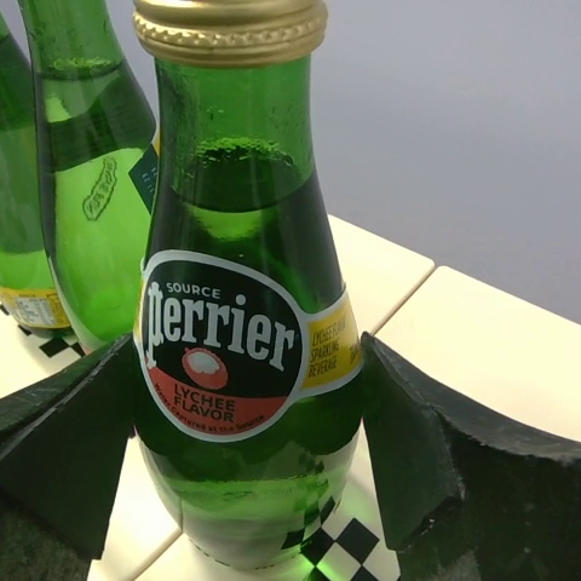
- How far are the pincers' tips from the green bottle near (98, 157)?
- 3.2 inches.
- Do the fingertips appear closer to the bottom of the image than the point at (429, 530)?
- No.
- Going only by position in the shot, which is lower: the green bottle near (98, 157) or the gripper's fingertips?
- The gripper's fingertips.
